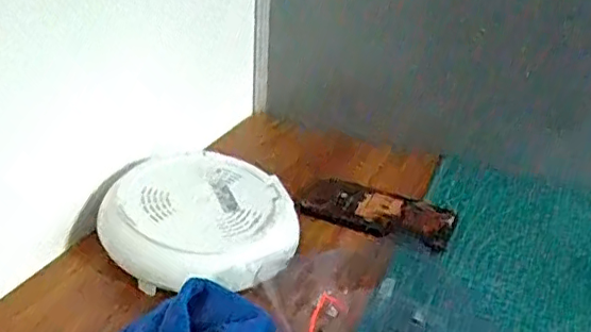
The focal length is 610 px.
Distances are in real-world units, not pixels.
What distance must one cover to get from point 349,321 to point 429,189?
0.239m

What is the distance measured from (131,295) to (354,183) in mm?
300

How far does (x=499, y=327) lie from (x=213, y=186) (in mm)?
325

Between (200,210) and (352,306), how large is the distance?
0.181 metres

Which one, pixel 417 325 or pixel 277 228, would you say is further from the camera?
pixel 277 228

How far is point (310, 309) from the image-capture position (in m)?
0.551

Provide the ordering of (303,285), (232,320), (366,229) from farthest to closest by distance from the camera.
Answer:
(366,229) > (303,285) > (232,320)

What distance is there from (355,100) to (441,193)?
159mm

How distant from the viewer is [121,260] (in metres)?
0.581

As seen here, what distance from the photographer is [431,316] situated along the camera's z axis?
55.5cm

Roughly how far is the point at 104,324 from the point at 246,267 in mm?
139

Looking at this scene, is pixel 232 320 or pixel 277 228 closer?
pixel 232 320

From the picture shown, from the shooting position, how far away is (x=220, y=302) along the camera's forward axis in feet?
1.563

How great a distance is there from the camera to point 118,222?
0.583 m

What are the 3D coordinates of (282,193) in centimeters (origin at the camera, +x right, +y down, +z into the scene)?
(-1.5, 3.0, 67.2)

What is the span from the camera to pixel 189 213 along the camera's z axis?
61.1 cm

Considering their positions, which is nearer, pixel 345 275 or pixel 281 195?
pixel 345 275

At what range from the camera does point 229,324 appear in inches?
18.30

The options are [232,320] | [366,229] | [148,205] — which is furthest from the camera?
[366,229]

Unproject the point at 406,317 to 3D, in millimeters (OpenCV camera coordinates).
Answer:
(102, 139, 559)

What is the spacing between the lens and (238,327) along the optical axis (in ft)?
1.529

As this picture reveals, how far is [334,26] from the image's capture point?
1.908 ft

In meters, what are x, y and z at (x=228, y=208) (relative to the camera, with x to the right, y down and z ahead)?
(-0.070, 0.044, 0.634)
